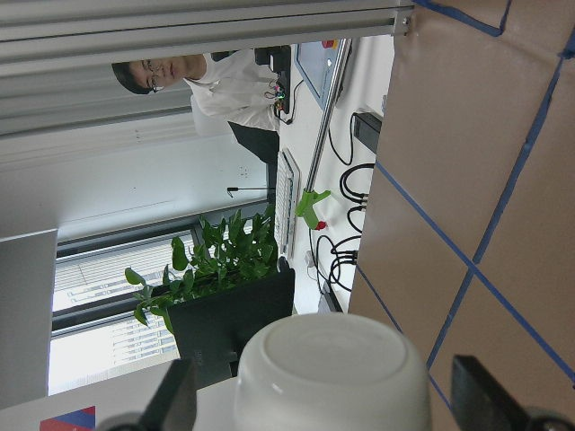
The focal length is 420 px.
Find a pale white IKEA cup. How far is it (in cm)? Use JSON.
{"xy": [334, 372], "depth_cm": 12.0}
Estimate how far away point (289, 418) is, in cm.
11.2
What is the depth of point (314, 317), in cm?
14.3
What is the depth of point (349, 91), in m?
0.854
